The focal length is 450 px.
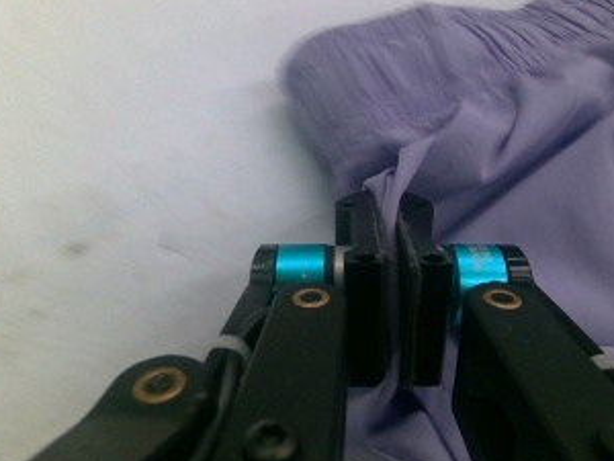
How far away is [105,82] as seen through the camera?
12.7cm

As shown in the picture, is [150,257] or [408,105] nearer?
[150,257]

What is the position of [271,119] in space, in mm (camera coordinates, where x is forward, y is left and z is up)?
(132, 10, 33)

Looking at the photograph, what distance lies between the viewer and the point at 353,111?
4.70 inches

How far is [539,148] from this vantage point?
0.454ft

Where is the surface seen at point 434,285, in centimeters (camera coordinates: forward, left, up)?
(7.6, -2.2, -1.0)

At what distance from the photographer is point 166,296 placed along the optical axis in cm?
10.2

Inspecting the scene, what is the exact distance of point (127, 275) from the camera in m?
0.10

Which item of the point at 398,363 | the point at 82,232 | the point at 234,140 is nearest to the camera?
the point at 398,363

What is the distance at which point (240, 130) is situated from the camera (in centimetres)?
12.8

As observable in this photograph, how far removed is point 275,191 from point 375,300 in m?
0.05

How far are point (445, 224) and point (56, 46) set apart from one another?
0.12m

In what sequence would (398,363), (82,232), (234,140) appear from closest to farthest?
(398,363) → (82,232) → (234,140)

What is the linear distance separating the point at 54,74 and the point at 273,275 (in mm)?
91

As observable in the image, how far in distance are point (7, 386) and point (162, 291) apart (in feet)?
0.11

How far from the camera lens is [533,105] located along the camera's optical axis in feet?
0.46

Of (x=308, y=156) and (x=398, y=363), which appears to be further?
(x=308, y=156)

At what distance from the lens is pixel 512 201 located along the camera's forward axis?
0.12m

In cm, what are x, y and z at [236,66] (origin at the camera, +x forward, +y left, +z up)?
(14.0, 2.2, 5.1)

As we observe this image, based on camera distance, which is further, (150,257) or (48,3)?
(48,3)

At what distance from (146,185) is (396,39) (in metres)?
0.09

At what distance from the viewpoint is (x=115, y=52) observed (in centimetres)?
13.3

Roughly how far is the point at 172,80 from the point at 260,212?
0.163ft
